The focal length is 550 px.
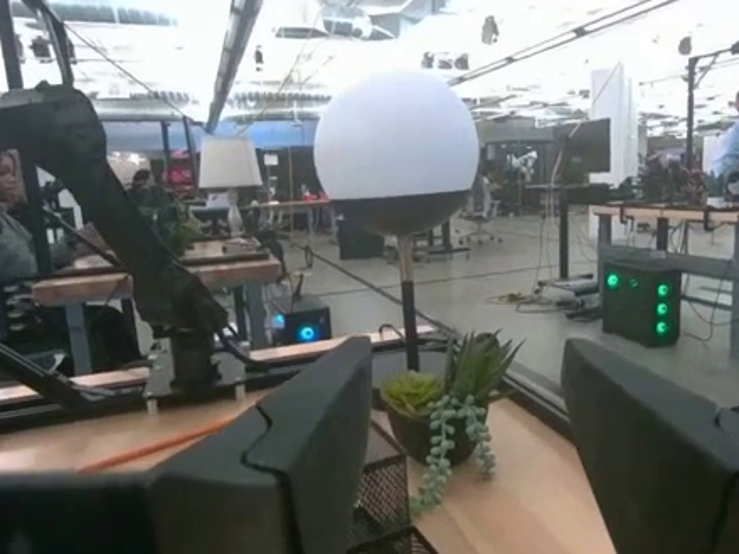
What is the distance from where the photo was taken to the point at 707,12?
13.469 ft

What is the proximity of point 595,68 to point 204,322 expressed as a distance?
475.8 cm

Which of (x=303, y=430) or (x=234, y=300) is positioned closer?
(x=303, y=430)

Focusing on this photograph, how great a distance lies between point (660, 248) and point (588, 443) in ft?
12.784

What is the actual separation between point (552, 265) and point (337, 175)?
436.2 centimetres

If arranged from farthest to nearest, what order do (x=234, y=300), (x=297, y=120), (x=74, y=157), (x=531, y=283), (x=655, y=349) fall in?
(x=297, y=120), (x=531, y=283), (x=655, y=349), (x=234, y=300), (x=74, y=157)

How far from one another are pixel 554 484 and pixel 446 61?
4841 mm

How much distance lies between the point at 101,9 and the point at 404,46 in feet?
8.044

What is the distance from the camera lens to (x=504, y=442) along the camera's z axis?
21.57 inches

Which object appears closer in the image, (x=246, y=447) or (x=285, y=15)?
(x=246, y=447)

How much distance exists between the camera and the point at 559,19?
176.19 inches

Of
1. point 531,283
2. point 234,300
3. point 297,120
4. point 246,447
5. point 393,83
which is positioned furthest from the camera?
point 297,120

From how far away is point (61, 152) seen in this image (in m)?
0.549

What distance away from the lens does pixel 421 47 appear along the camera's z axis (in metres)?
4.791

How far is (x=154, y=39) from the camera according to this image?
4.654m

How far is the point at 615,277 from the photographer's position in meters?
3.387

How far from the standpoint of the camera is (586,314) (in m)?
3.755

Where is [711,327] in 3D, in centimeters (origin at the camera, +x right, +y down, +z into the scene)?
(212.8, 31.5, 321.4)

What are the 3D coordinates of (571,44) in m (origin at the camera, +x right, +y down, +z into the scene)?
(1.724, -1.980, 4.511)

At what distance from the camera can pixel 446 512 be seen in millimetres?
441

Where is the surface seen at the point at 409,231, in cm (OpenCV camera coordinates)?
(4.9, -5.4, 64.6)

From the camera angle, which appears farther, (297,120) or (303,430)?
(297,120)

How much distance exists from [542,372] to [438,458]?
259.3 centimetres
